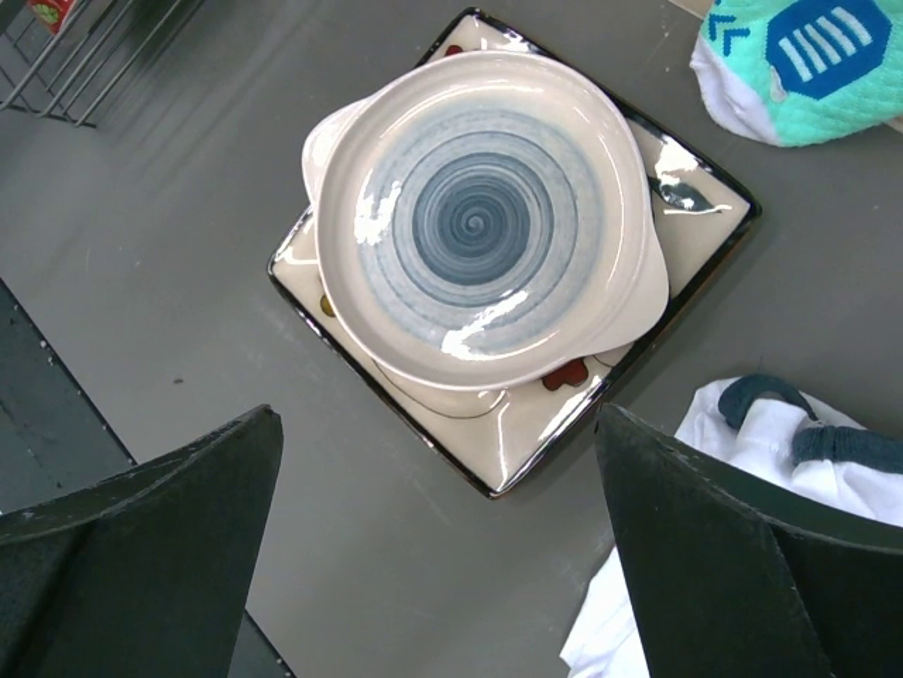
A crop window starts centred on the image; to move it farther from the crumpled white cloth near (766, 441), should it slide right or left? Answer: Left
Splitting the photo down the middle, which half would be wrong to throw away if the part of the crumpled white cloth near (766, 441) is needed, left or right? Answer: Right
